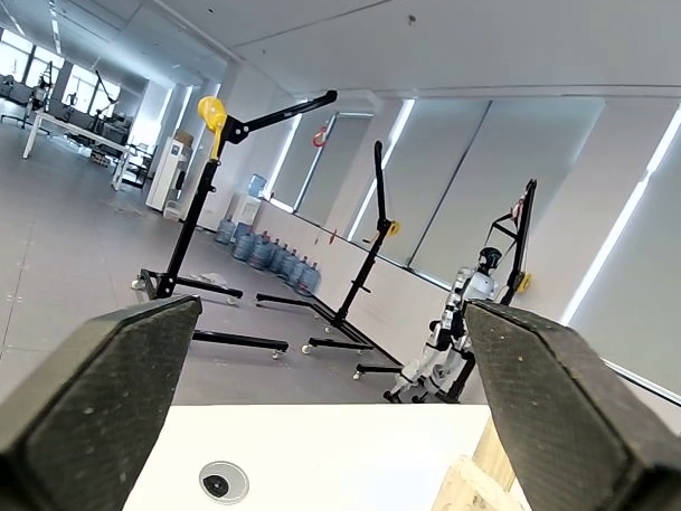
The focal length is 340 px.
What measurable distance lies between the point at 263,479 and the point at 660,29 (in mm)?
2919

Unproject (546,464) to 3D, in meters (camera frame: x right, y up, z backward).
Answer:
(0.038, -0.039, -0.060)

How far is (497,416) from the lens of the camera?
80 mm

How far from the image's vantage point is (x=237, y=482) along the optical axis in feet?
1.26

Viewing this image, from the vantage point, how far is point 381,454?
1.818 feet

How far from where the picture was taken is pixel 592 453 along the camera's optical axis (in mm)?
51

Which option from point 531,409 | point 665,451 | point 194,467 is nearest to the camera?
point 665,451

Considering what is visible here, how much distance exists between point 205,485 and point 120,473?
384 mm

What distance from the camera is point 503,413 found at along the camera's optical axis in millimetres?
76

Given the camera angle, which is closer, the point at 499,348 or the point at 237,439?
the point at 499,348

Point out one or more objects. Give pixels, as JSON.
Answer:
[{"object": "yellow disc", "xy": [211, 113]}, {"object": "white ceiling", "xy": [429, 40]}]

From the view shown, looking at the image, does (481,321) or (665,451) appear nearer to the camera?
(665,451)

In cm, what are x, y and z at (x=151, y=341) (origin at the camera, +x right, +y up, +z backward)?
(-4.1, -1.9, -7.3)

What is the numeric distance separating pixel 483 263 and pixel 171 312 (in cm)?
241.0

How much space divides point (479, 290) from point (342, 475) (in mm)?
2004

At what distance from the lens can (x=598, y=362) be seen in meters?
0.06

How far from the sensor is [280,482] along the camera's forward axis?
40.8 centimetres

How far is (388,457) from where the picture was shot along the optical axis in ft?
1.82
